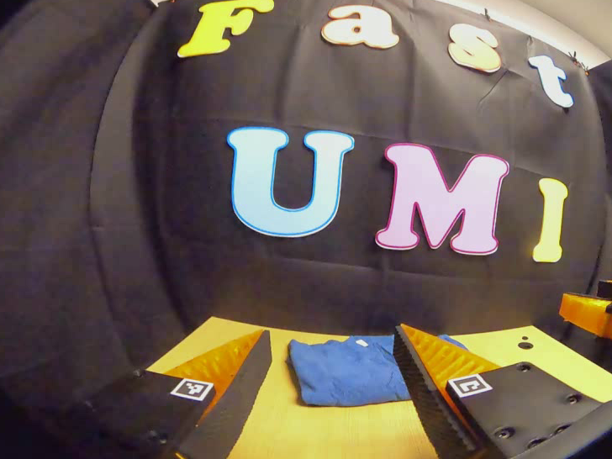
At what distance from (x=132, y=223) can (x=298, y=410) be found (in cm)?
79.2

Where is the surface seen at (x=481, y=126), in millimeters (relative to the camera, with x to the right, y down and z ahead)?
(510, -340, 612)

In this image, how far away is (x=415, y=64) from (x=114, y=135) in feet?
3.355

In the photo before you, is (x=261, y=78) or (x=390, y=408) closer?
(x=390, y=408)

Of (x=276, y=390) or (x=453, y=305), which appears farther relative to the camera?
(x=453, y=305)

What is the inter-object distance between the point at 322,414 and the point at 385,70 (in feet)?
3.257

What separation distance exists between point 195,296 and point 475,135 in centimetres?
103.0

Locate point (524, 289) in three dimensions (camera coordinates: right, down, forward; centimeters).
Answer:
(70.5, 23.8, 64.6)

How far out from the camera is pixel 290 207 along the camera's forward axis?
72.7 cm

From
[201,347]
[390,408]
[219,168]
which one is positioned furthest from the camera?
[219,168]

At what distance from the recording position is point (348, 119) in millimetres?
685

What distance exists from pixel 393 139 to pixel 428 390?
2.378 feet

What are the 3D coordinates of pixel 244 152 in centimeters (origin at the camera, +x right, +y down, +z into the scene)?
(-18.0, -24.6, 72.4)

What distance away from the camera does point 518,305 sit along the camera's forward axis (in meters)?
0.657

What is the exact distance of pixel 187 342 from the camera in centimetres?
59.3

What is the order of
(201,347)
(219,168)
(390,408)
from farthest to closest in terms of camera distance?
(219,168) → (201,347) → (390,408)

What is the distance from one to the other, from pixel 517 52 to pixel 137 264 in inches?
65.00

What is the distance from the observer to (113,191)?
713 mm

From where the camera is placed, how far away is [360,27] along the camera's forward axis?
64.1 cm

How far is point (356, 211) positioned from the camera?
0.712m

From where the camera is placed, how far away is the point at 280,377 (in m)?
0.508

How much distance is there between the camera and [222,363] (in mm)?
103

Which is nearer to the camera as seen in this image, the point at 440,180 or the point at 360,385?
the point at 360,385
